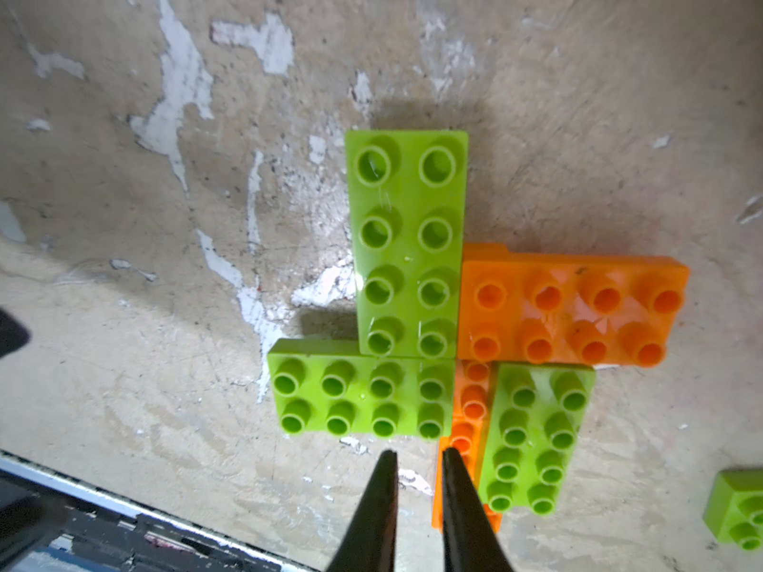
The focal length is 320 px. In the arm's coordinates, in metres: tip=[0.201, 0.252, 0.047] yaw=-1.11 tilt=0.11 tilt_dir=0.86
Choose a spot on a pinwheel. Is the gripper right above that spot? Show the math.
Pinwheel: pixel (457, 356)
Where the gripper would land: (421, 425)
Error right in the picture ≈ 0.012 m
Error up in the picture ≈ 0.026 m
Picture right, in the arm's axes = (cos(yaw), sin(yaw)) = (cos(-1.11), sin(-1.11)) = (0.445, -0.896)
Picture up, in the arm's axes = (-sin(yaw), cos(yaw)) = (0.896, 0.445)
Move = error right · picture right + error up · picture up = 0.012 · (0.445, -0.896) + 0.026 · (0.896, 0.445) = (0.029, 0.001) m
Goal = tip + move = (0.201, 0.252) + (0.029, 0.001) = (0.230, 0.253) m
Distance to move = √(0.029² + 0.001²) = 0.029 m
Lined up (within 0.02 m)? 0.029 ≥ 0.02, so no
